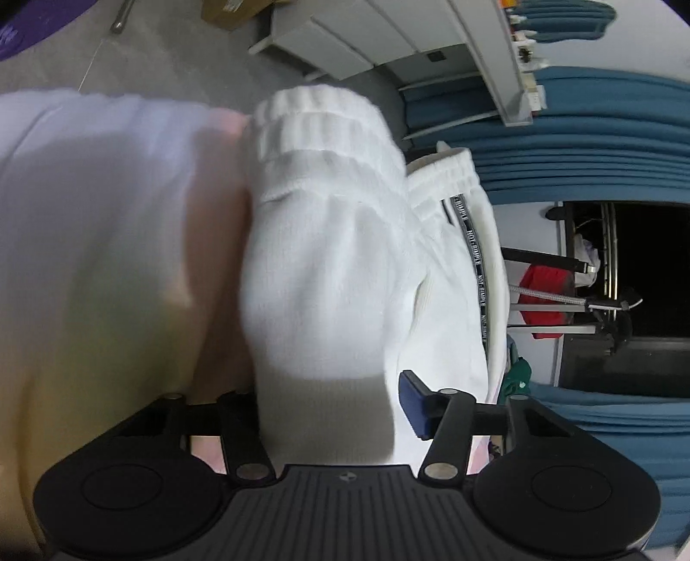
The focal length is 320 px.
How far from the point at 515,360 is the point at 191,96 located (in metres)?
1.895

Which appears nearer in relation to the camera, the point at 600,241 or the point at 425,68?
the point at 425,68

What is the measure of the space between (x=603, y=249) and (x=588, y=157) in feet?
2.875

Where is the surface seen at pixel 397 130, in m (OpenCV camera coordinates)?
(0.307, -1.023, 1.744)

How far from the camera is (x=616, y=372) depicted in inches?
58.15

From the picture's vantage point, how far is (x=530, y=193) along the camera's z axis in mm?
1542

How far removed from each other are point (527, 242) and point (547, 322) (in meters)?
0.575

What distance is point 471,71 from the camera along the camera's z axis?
1465 millimetres

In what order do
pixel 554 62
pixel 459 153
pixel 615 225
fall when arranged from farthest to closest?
pixel 615 225 > pixel 554 62 > pixel 459 153

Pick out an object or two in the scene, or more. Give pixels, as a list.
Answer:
- ribbed elastic waistband (319,129)
- cardboard box (233,11)
- pastel bedsheet (86,258)
- white waist fabric (319,302)

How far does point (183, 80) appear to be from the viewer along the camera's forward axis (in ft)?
2.242

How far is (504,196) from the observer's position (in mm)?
1629

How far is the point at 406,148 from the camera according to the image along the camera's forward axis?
1824 mm

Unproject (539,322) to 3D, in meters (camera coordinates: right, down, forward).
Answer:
(0.920, 0.114, 1.337)

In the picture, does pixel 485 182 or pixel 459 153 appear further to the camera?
pixel 485 182

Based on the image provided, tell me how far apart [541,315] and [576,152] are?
97.0 centimetres

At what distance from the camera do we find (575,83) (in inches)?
46.96

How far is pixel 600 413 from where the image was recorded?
4.430 ft
